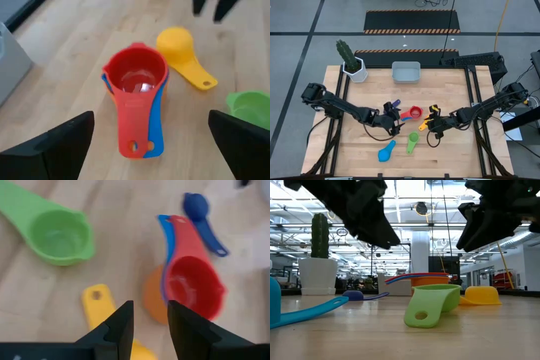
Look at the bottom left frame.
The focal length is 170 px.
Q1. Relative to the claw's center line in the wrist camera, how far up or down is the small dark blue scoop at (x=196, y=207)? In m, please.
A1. up by 0.064

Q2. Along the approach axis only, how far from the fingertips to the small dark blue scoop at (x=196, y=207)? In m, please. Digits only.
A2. 0.219

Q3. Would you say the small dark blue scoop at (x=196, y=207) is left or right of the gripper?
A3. right

